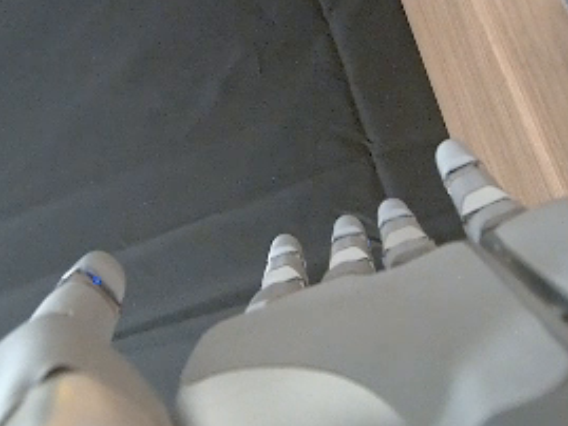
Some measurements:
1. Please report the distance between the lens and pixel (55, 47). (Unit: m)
0.641 meters
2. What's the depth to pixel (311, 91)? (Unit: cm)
52.0 centimeters
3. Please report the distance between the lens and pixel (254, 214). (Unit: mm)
489 millimeters
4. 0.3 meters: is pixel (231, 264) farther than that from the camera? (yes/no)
yes
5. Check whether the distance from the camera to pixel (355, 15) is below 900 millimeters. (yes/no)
yes
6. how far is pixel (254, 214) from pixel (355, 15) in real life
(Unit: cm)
25.0 centimeters
